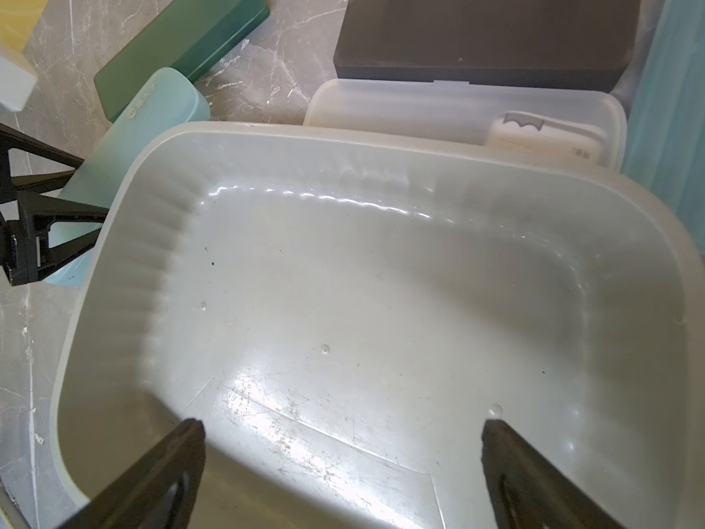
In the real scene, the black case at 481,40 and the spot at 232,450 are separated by 14 inches, point to point.
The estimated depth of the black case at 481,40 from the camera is 9 inches.
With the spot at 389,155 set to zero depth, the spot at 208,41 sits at 4 inches.
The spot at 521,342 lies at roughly 8 inches from the camera.
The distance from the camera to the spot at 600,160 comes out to 8 inches.
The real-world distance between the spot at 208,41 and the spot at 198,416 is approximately 13 inches.
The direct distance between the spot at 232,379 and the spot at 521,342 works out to 8 inches.
